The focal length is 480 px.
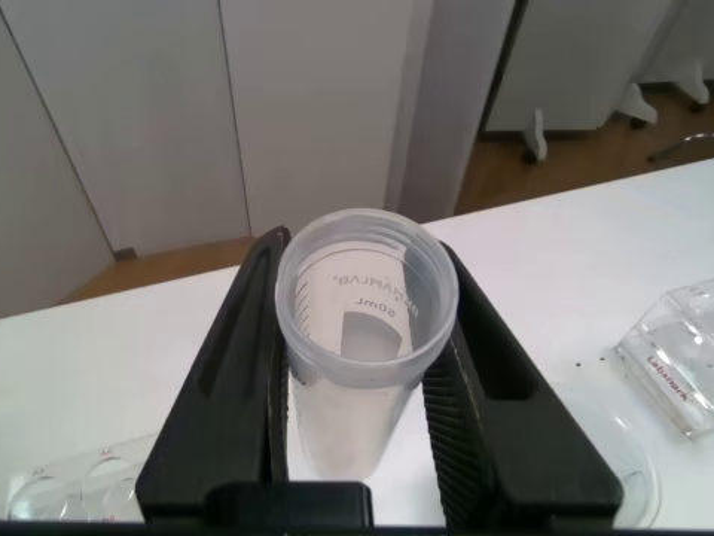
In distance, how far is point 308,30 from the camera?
88.9 centimetres

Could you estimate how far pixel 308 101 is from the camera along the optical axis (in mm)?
1000

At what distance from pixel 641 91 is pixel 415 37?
150.2 cm

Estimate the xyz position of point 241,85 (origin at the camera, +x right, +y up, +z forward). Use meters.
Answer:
(-0.253, 0.400, 1.029)

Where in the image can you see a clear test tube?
[354,343]

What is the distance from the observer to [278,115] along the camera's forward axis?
1.054 m

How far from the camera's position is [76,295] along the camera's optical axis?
4.001ft

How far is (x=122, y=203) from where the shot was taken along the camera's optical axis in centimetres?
117.0

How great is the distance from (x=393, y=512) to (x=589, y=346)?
20.9cm

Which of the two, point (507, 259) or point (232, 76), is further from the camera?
point (232, 76)

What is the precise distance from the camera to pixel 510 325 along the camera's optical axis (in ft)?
1.353

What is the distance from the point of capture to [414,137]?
1245mm

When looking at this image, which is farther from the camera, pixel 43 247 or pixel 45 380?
pixel 43 247

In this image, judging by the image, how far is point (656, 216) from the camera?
50.9 cm

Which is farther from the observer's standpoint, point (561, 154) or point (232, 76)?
point (561, 154)

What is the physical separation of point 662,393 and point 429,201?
3.463 feet

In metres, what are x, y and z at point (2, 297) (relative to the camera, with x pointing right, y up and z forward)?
(-0.836, -0.069, 1.042)

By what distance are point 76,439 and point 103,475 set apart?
0.316 ft
